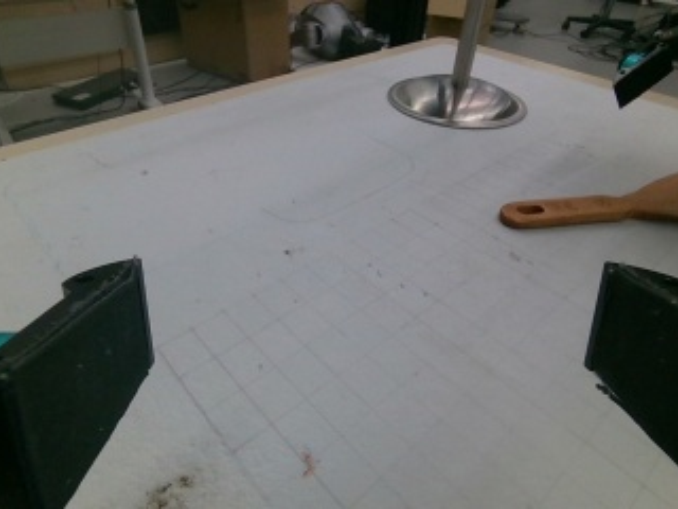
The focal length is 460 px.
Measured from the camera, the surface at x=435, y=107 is 489 mm away.
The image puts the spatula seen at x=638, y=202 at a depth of 344 mm.
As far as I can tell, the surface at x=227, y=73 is 2369 mm from the camera.
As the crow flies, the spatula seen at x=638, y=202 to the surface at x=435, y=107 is 221 mm.
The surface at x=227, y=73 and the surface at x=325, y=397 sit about 2446 mm from each other.
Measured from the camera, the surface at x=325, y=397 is 218 mm away.
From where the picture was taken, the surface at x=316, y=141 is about 426 mm away.
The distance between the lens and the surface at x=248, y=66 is 2251 mm.
